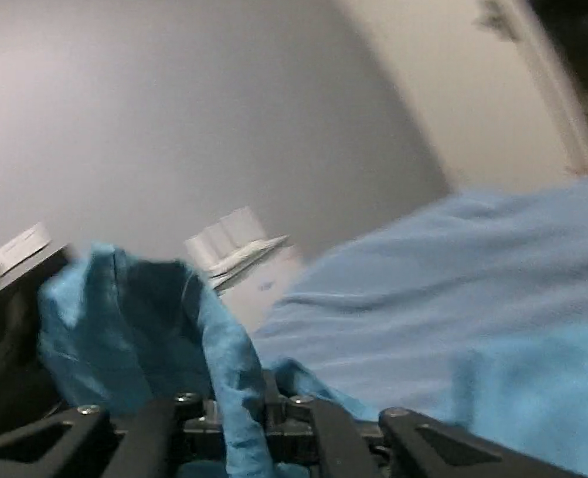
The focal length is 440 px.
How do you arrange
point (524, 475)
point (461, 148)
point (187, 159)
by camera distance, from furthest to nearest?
point (461, 148) → point (187, 159) → point (524, 475)

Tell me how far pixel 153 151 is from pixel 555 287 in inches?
71.16

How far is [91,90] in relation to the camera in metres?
1.826

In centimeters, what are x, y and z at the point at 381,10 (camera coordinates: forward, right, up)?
(267.9, 63.7, 157.0)

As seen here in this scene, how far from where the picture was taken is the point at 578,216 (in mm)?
516

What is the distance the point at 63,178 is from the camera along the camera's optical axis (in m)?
1.684

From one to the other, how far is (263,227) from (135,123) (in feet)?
2.598

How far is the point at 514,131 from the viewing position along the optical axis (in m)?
2.441

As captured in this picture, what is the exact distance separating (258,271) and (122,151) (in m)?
0.825

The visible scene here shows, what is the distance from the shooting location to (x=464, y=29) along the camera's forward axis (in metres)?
2.356

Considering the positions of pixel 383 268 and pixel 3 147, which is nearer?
pixel 383 268

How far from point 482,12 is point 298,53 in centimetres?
117.6

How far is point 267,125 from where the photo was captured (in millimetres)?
2256

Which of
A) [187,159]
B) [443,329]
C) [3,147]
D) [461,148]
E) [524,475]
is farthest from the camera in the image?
[461,148]

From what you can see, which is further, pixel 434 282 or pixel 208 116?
pixel 208 116

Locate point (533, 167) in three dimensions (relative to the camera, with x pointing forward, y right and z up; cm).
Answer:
(245.0, 151.9, 47.3)

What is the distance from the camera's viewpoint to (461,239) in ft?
2.177

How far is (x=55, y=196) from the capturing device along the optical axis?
165.4 cm

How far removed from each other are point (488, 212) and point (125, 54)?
193.0 cm

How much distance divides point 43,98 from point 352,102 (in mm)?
1760

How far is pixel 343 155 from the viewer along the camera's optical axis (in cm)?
246.7

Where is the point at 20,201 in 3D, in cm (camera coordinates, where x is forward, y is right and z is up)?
(157.2, -113.3, 18.0)

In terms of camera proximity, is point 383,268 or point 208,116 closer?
point 383,268
